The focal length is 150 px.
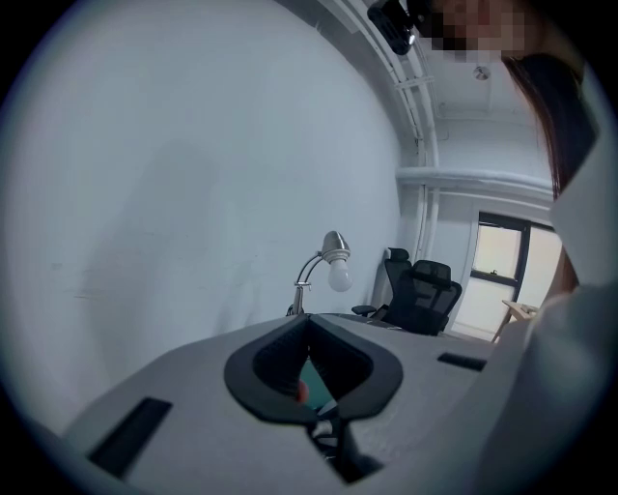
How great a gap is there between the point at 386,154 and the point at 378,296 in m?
1.864

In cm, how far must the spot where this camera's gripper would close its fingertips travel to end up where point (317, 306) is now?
89.7

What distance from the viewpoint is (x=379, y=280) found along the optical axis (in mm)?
1764

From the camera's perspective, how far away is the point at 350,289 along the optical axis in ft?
3.931

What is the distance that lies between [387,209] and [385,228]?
23.9cm

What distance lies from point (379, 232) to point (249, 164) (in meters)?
1.437

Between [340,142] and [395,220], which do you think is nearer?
[340,142]

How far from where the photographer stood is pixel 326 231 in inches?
34.72

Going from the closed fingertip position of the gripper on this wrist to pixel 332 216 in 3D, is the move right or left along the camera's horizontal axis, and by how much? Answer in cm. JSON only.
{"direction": "right", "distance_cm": 14.5}

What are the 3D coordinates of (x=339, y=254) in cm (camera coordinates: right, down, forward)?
(6.4, 1.9, 29.4)

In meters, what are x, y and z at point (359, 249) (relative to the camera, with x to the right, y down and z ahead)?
(0.441, 0.039, 1.206)

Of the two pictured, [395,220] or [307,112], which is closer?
[307,112]

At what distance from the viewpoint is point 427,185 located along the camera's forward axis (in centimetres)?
169.8

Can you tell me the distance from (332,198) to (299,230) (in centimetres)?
31.8

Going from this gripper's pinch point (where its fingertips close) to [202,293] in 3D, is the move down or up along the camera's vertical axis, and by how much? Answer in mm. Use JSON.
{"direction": "down", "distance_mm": 127}

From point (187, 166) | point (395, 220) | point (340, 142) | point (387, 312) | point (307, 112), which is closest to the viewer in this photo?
point (187, 166)

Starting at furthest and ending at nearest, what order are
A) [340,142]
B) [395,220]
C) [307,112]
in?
1. [395,220]
2. [340,142]
3. [307,112]

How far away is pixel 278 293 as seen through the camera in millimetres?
713

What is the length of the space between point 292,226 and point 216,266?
0.378 meters

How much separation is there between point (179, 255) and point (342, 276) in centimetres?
51.3

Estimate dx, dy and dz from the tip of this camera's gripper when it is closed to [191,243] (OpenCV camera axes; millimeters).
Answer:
(-405, -61, 309)

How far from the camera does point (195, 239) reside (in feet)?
1.396

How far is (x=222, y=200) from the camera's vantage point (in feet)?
1.540

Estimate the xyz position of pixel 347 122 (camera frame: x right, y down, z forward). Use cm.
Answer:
(28.6, -90.8, 86.5)

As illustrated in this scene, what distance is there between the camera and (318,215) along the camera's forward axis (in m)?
0.810

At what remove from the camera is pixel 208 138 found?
0.380 m

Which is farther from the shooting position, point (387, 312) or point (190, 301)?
point (387, 312)
